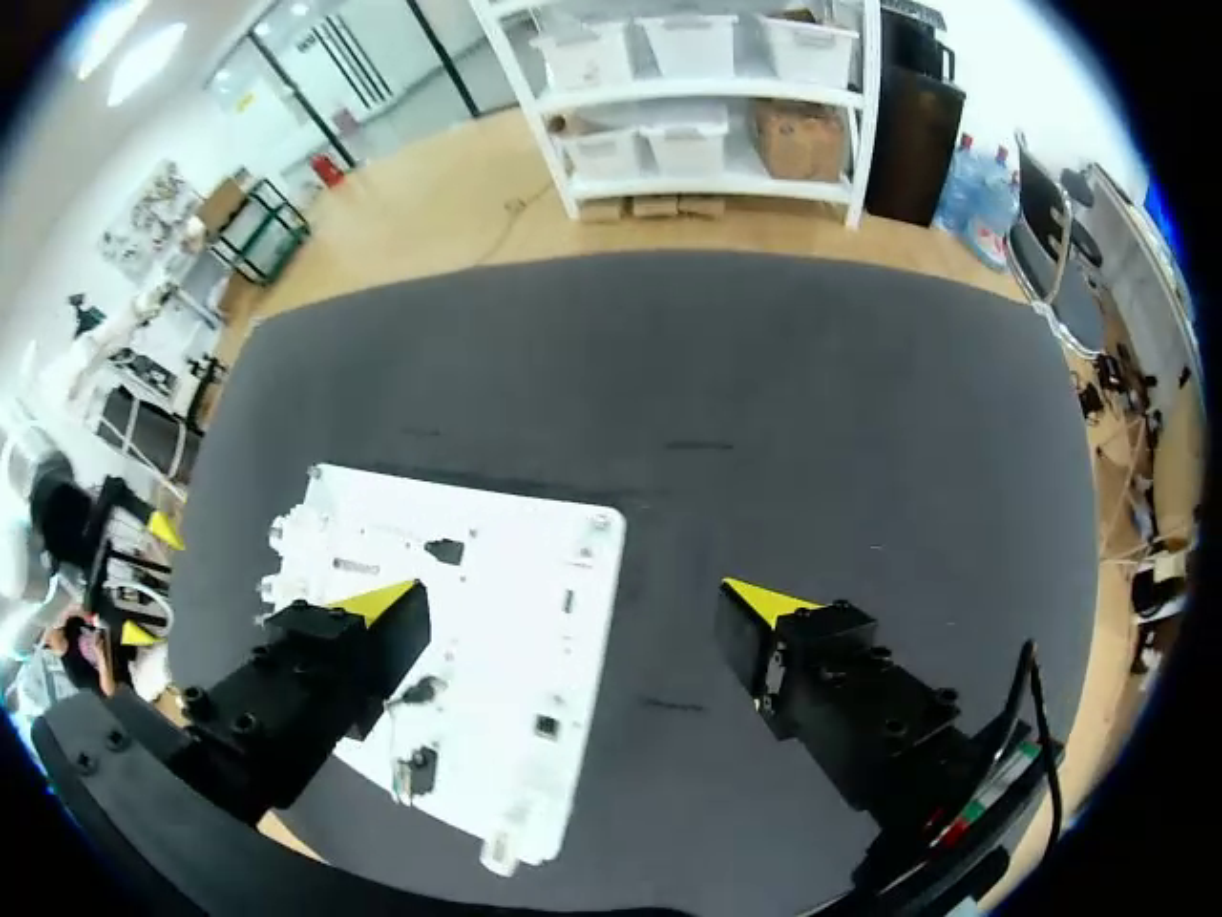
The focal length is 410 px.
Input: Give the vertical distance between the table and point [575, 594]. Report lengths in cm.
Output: 2.7
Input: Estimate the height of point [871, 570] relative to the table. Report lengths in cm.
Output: 0.0
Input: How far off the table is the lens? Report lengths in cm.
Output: 24.0
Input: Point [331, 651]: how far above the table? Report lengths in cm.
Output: 18.8
